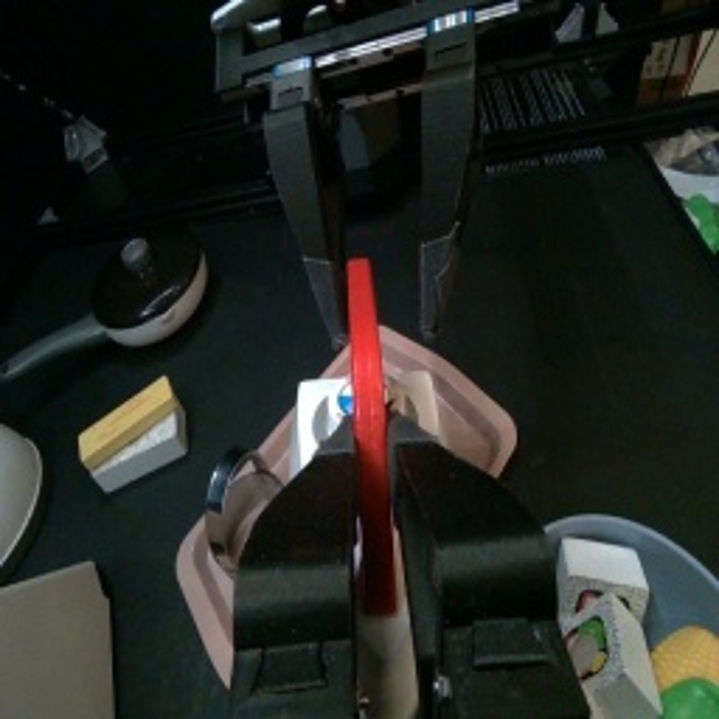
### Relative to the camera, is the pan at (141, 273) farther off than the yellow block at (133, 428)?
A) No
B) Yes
B)

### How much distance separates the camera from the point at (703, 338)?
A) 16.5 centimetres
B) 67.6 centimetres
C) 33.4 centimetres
C)

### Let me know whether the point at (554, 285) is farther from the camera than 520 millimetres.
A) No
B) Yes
A)

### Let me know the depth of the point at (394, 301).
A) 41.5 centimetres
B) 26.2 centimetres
A)

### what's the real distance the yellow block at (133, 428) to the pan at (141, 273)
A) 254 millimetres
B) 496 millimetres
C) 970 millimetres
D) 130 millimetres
D)

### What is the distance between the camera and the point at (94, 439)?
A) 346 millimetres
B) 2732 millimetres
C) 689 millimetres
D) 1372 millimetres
A)

